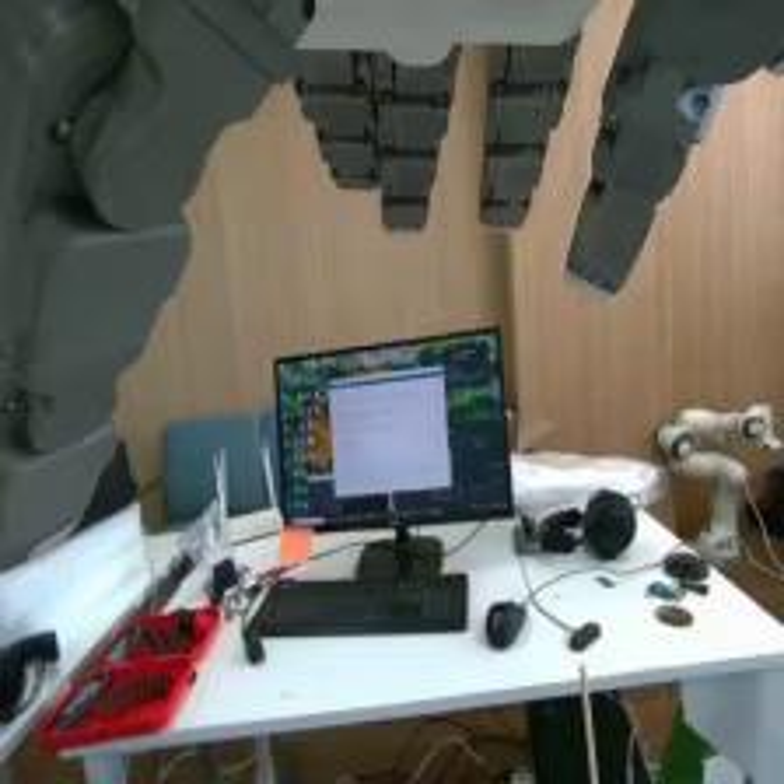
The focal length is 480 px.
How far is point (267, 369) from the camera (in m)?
2.762
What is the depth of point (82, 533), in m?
1.123
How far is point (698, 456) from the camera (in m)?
2.417
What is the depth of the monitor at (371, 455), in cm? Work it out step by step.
True size: about 52.5 cm
Opposite edges: (282, 461), (506, 446)
Apparent size = sqrt((506 - 282)^2 + (461 - 446)^2) = 225 px
Depth = focal length * true size / apparent size = 480 * 52.5 / 225 = 112.0 cm
